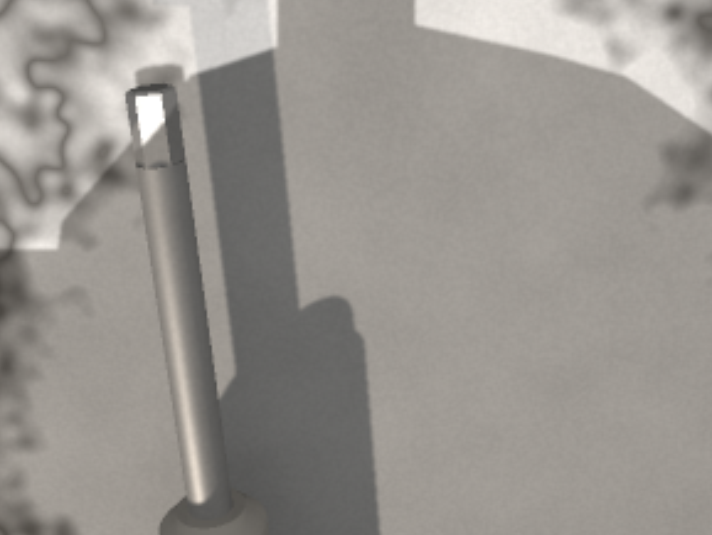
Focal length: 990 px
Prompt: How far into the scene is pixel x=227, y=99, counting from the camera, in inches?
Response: Estimated at 5.4 inches.

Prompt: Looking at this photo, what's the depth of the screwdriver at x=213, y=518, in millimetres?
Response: Maybe 148 millimetres.

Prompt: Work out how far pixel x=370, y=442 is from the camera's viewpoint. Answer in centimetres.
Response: It's 15.9 centimetres away.

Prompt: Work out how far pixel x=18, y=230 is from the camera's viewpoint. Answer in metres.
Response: 0.142 metres.

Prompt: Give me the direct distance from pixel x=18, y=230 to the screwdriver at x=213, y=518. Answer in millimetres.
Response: Around 52 millimetres, point to point.

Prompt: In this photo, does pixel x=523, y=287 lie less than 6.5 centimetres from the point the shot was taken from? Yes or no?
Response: No

